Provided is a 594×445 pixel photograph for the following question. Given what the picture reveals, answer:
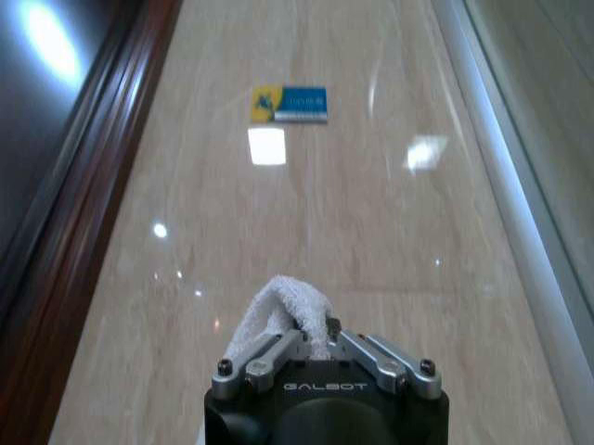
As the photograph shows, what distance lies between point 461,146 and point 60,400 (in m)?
0.629

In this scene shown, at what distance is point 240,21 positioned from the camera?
2.136 ft

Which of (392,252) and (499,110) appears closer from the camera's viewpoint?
(392,252)

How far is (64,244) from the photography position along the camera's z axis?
15.58 inches

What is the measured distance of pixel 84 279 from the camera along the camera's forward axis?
387 millimetres

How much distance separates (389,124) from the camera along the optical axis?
529 mm

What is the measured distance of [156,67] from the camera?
567 millimetres

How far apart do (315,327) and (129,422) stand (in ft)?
0.905

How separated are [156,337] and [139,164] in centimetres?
22.6

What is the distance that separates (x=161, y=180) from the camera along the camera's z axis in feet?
1.549

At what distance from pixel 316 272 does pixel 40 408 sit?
0.333 meters

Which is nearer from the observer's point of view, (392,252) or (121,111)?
(392,252)

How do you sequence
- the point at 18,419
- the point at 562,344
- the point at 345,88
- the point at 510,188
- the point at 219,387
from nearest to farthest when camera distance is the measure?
the point at 219,387 < the point at 18,419 < the point at 562,344 < the point at 510,188 < the point at 345,88

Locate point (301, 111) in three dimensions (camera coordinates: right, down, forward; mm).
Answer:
(3, -153, 536)

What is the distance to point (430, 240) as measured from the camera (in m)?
0.436

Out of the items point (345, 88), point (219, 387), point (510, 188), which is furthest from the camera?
point (345, 88)

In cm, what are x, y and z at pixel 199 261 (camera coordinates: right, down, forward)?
(-13.9, 3.7, 41.6)

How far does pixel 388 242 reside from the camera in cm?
43.2

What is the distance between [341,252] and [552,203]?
0.305 m

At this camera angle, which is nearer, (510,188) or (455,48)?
(510,188)

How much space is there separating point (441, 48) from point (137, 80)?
0.591 metres

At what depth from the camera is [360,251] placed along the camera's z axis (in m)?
0.425

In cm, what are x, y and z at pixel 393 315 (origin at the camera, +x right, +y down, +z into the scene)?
(12.0, 8.6, 38.8)
